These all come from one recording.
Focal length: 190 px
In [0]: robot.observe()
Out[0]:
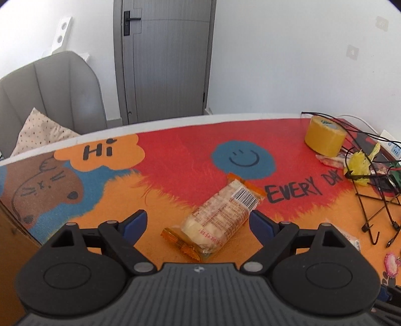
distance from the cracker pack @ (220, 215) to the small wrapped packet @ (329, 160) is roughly 248 millimetres
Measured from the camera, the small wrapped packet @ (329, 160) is 272 millimetres away.
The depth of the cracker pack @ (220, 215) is 157 millimetres.
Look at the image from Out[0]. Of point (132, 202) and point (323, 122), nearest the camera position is point (132, 202).
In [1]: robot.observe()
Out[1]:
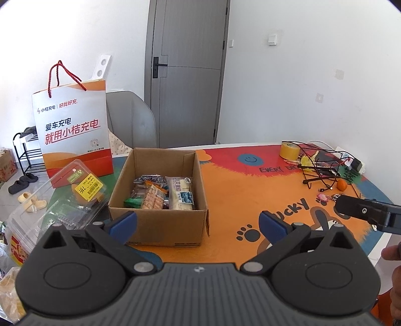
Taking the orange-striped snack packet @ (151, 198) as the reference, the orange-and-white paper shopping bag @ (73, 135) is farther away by 54 millimetres.
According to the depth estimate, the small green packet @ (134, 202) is 333 millimetres from the camera.
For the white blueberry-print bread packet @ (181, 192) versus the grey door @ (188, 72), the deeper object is the grey door.
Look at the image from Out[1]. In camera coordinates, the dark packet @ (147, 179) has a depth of 385 millimetres.
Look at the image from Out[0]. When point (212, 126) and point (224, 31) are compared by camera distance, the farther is point (224, 31).
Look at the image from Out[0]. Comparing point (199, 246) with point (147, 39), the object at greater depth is point (147, 39).
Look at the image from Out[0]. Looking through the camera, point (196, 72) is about 1589 millimetres away.
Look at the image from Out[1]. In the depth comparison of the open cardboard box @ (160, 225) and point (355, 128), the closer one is the open cardboard box @ (160, 225).
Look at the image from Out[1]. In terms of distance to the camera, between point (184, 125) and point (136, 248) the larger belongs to point (184, 125).
